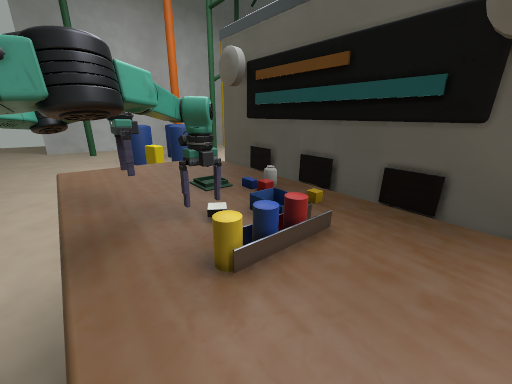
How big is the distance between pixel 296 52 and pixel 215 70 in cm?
941.7

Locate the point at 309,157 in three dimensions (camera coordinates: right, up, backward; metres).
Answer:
(0.225, 0.145, -0.970)

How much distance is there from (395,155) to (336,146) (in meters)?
0.210

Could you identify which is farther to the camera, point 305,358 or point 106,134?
point 106,134

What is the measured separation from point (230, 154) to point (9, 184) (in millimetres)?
4523

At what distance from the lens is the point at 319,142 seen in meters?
0.936

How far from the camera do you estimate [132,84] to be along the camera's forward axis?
0.326 metres

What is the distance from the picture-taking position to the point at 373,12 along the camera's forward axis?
2.312 feet

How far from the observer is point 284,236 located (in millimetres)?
462

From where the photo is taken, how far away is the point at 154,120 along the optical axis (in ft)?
26.799

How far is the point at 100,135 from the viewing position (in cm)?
727.3

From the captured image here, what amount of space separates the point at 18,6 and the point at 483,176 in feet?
30.285

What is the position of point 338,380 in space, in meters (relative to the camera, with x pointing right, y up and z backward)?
(0.085, -0.194, -0.238)

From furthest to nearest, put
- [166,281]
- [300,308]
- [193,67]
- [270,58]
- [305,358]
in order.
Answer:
[193,67] → [270,58] → [166,281] → [300,308] → [305,358]

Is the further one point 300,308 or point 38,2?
point 38,2

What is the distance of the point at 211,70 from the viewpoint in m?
7.335

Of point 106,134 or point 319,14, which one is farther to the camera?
point 106,134

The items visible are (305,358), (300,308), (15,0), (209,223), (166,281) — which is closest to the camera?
(305,358)

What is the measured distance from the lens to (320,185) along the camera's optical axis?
0.953m

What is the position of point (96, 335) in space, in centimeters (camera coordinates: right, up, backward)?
(-19.5, -17.5, -28.2)

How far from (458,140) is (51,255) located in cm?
264.8

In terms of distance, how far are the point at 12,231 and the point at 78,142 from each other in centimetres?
585.8

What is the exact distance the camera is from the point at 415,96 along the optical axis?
2.128ft
